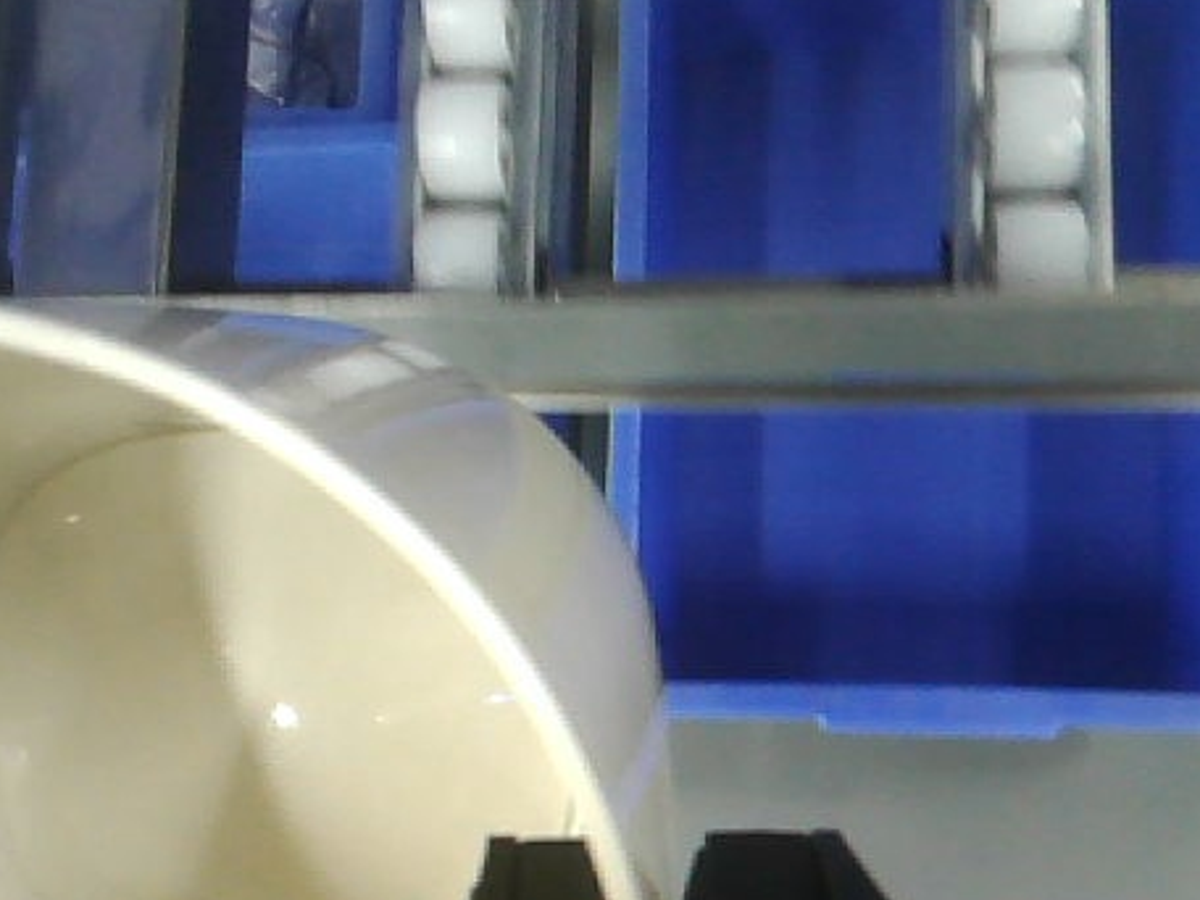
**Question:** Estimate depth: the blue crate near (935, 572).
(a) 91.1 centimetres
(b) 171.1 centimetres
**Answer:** (a) 91.1 centimetres

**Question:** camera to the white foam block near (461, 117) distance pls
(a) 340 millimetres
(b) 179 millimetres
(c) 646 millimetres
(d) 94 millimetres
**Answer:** (a) 340 millimetres

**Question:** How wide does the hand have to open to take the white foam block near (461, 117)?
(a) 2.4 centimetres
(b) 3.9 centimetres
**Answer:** (a) 2.4 centimetres

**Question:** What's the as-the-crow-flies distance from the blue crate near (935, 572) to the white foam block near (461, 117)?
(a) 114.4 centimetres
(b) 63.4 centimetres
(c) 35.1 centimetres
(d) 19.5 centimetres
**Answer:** (b) 63.4 centimetres

